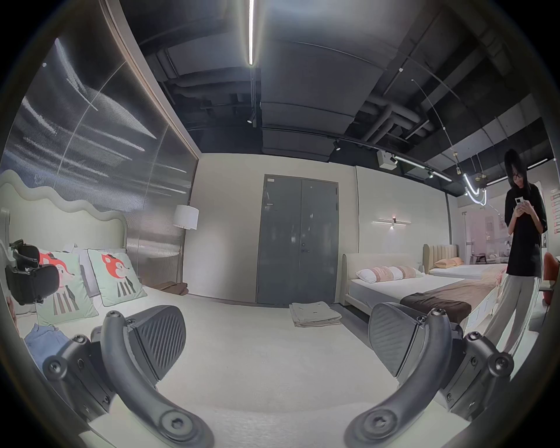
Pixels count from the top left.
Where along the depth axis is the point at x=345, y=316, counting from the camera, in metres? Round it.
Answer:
2.15
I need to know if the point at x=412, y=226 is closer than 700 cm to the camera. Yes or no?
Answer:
Yes
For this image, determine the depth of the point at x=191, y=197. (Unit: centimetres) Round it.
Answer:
283
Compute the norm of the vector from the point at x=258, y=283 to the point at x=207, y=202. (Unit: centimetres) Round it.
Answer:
172
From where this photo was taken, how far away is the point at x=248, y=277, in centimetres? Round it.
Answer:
272
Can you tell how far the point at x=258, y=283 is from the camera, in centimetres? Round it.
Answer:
272
